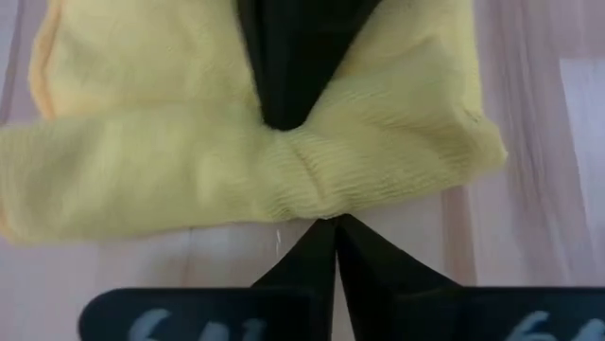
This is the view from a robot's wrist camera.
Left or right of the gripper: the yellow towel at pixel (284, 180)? Going by the photo, left.
